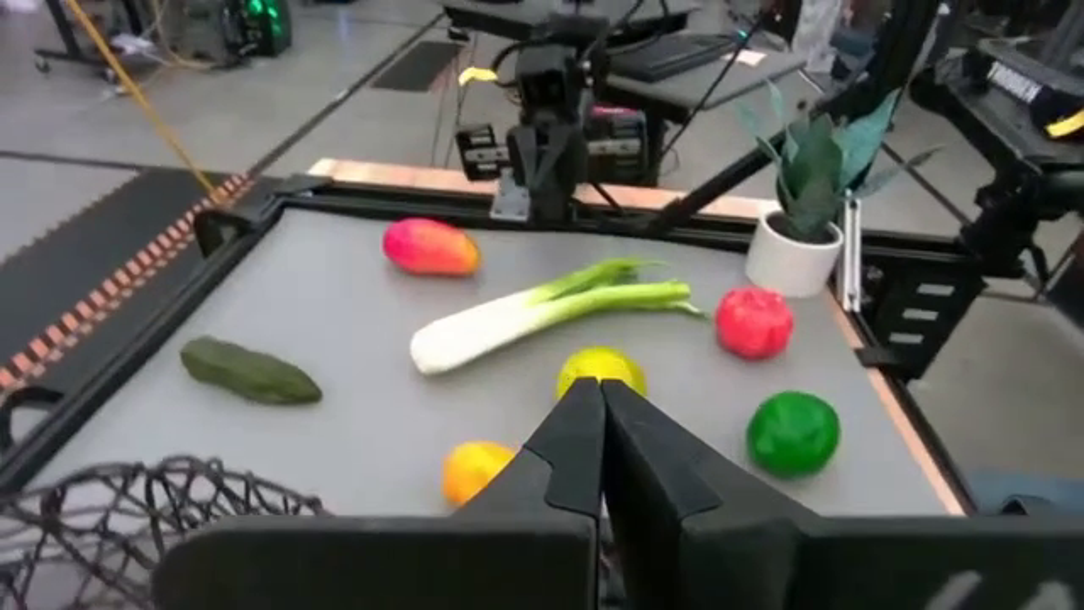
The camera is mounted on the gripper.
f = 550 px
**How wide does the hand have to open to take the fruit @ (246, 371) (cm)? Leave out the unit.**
3.9

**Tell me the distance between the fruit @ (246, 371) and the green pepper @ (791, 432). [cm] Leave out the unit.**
45.2

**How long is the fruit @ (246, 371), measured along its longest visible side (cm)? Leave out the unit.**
13.1

